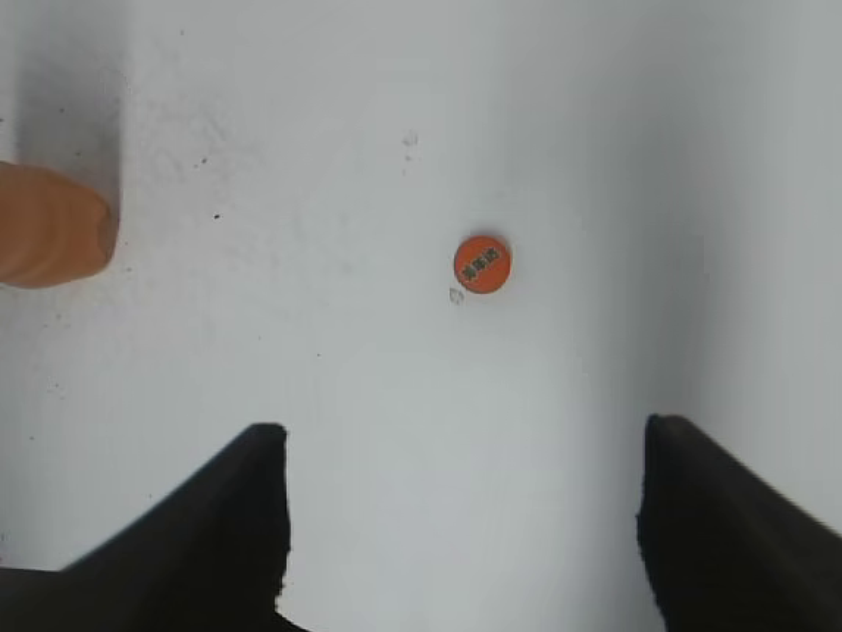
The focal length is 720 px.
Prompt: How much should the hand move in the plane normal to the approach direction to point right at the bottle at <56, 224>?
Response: Move the gripper 7 in to the left and 1 in down.

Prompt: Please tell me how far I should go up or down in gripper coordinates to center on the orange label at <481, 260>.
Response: Shift 2 in down.

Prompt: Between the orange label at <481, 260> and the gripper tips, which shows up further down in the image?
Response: The gripper tips are further down in the image.

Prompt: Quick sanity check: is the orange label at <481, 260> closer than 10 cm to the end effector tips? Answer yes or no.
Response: no

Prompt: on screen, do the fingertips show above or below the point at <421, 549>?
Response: The fingertips appear above the point at <421, 549> in the frame.

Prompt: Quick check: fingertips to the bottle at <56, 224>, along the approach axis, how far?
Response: That'd be 9 in.

